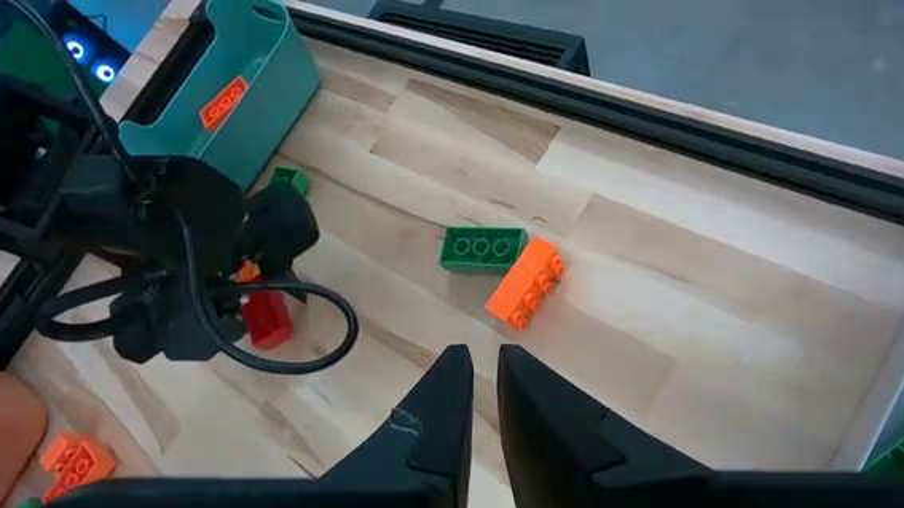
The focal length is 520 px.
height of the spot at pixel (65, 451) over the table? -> Relative to the table, the height of the spot at pixel (65, 451) is 0.028 m.
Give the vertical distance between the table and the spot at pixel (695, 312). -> Relative to the table, the height of the spot at pixel (695, 312) is 0.000 m.
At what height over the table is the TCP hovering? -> The tool tip's height over the table is 0.266 m.
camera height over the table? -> The camera is 0.371 m above the table.
